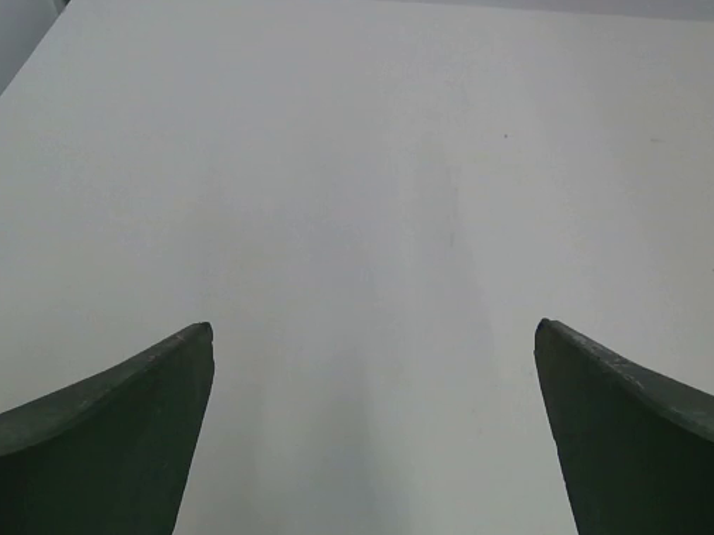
I want to know how far point (28, 287) is from the camera.
[A] 28.8 cm [B] 41.2 cm [C] 20.1 cm [D] 14.0 cm
Answer: A
Which of point (282, 528) and point (304, 165) is at the greater distance from the camera?
[A] point (304, 165) [B] point (282, 528)
Answer: A
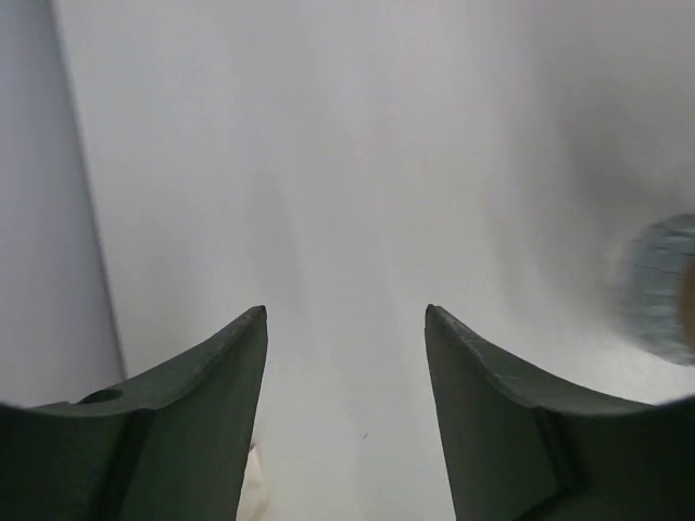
I want to know how far point (599, 212) is from the camera.
[A] 33.2 cm [B] 65.6 cm [C] 8.5 cm [D] 16.8 cm
Answer: A
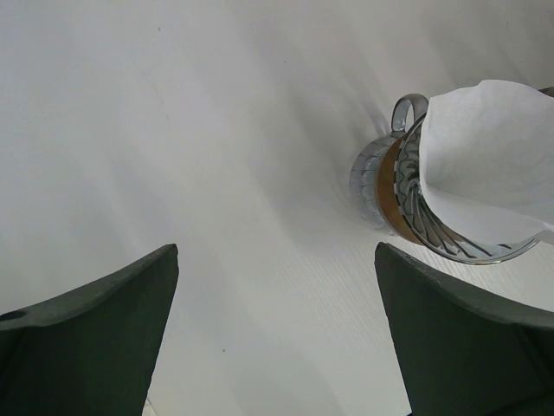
I want to know how far point (248, 85) is from the camera.
[A] 10.3 cm [B] 38.4 cm [C] 19.8 cm [D] 5.3 cm
Answer: B
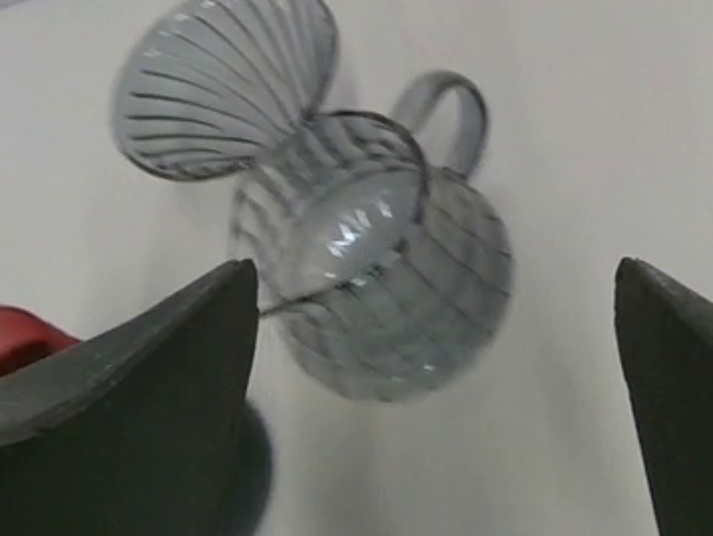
I want to know how far point (500, 112) is from the camera.
[A] 38.3 cm [B] 19.4 cm
Answer: A
